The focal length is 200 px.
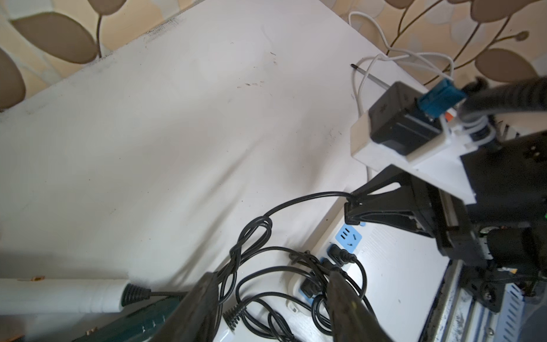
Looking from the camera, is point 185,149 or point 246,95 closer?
point 185,149

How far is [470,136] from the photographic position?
0.13 meters

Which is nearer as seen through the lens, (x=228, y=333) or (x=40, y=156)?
(x=228, y=333)

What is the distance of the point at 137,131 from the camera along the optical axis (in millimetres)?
326

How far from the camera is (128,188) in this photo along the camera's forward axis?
0.976ft

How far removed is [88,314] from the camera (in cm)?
24.9

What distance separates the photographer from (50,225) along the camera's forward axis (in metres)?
0.27

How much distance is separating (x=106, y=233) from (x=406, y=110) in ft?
1.23

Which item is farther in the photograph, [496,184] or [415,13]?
[415,13]

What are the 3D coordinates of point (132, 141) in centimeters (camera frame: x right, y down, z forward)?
(-23.1, -4.6, 32.0)

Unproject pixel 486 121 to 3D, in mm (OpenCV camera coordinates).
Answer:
(136, -29, 126)

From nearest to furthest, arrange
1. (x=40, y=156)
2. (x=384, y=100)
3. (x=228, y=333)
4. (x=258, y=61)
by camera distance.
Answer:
(x=384, y=100) < (x=228, y=333) < (x=40, y=156) < (x=258, y=61)

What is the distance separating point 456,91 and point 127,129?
16.04 inches

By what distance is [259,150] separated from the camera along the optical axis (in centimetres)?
35.4

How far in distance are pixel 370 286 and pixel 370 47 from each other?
50.1 centimetres

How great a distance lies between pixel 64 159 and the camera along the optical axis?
29.4 cm

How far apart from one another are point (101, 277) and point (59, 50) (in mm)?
346

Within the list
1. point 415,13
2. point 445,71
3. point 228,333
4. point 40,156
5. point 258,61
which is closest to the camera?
point 228,333

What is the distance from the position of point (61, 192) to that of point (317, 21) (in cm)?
59.4

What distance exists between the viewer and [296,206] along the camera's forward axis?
0.34 meters

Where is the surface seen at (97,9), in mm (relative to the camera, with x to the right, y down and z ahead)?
(-294, -253, 326)

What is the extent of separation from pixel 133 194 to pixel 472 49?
0.74 m

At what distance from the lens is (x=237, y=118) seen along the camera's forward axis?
1.200 feet
